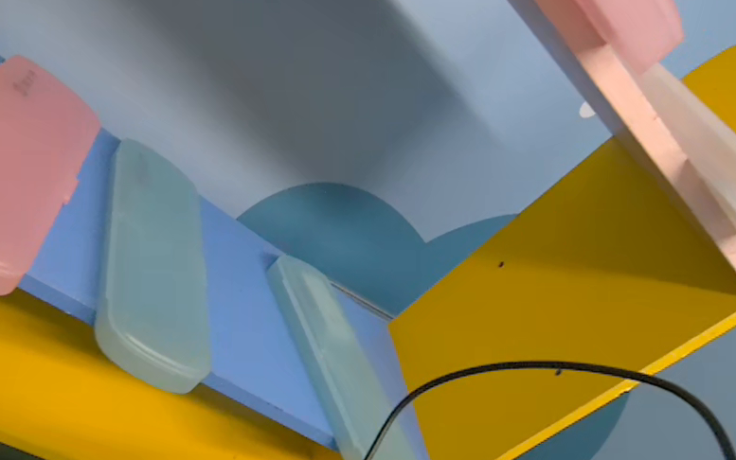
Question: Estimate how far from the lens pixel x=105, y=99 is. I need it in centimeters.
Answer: 59.8 cm

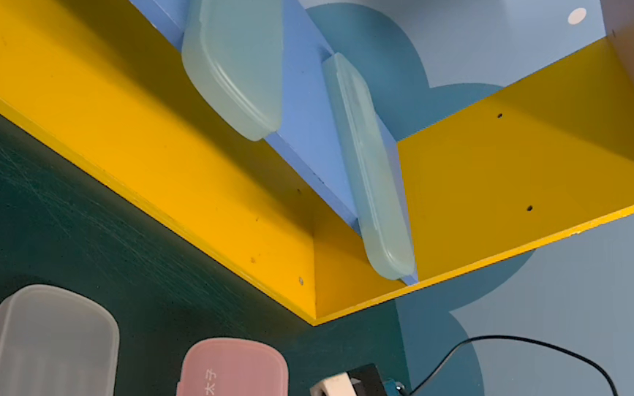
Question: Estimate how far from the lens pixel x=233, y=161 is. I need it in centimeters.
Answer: 54.0 cm

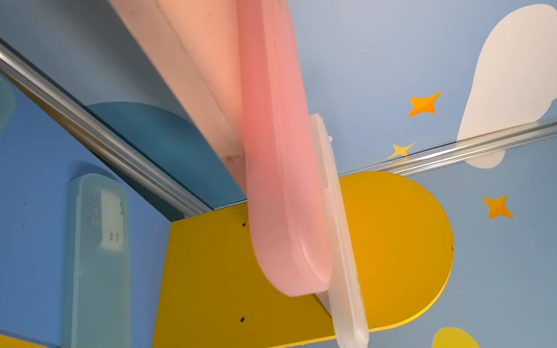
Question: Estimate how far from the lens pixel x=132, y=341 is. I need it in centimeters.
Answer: 42.2 cm

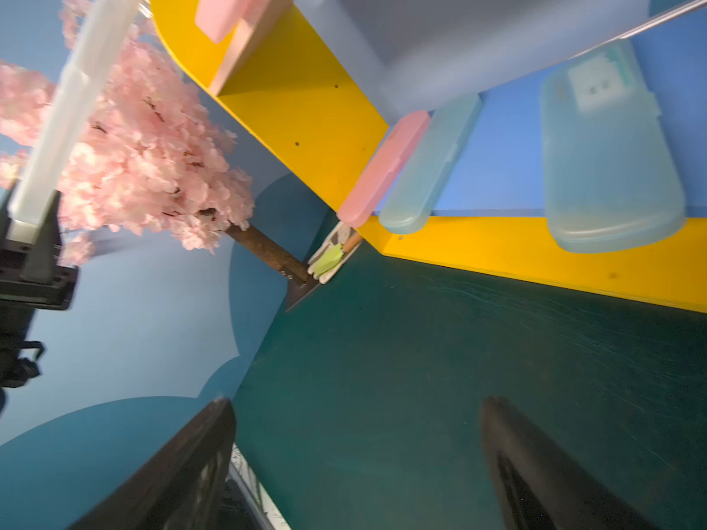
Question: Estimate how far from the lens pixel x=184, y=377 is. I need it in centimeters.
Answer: 72.8 cm

